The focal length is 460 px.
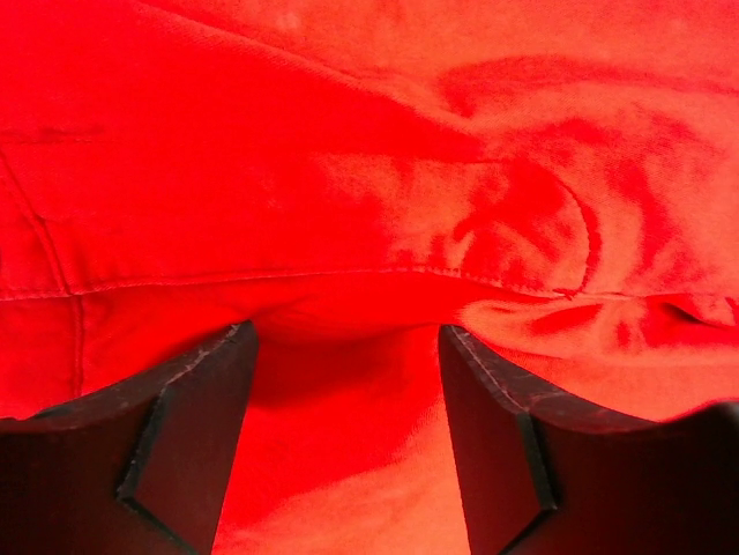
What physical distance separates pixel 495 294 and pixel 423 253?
2.8 cm

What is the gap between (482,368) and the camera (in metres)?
0.102

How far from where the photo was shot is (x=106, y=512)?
68mm

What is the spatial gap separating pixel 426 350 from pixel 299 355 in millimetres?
43

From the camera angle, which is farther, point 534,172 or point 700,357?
point 700,357

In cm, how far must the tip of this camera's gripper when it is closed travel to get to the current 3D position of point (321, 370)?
1.5

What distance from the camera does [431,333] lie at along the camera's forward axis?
0.153 meters

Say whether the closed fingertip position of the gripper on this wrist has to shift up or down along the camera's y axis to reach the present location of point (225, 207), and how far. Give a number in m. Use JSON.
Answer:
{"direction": "up", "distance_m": 0.036}

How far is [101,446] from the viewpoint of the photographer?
0.211ft

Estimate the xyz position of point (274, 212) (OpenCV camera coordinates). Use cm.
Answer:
(-2.3, -1.9, 12.3)

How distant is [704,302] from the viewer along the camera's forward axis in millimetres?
164

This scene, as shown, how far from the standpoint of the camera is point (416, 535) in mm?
181

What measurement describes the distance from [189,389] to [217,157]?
59mm

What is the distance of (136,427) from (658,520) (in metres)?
0.073

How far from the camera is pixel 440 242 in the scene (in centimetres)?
13.4

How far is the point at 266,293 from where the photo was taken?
0.427 ft

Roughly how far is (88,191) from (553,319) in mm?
145

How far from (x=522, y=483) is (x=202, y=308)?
0.097 meters

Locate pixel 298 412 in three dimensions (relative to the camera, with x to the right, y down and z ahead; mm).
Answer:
(-21, 44, 152)

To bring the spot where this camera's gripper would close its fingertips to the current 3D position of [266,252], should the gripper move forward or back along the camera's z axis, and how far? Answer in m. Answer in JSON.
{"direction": "back", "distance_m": 0.025}

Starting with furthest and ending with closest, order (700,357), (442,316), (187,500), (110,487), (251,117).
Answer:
(700,357) → (442,316) → (251,117) → (187,500) → (110,487)

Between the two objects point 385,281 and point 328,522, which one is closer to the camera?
point 385,281

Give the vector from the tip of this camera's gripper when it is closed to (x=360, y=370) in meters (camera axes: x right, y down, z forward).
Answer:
(0.005, 0.013, 0.004)

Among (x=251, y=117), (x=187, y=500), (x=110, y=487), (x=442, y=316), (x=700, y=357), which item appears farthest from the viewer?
(x=700, y=357)

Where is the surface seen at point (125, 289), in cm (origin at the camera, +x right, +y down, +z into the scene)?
(-6.5, 0.2, 12.4)

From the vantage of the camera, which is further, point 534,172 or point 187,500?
point 534,172

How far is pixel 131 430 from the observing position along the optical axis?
2.87 inches
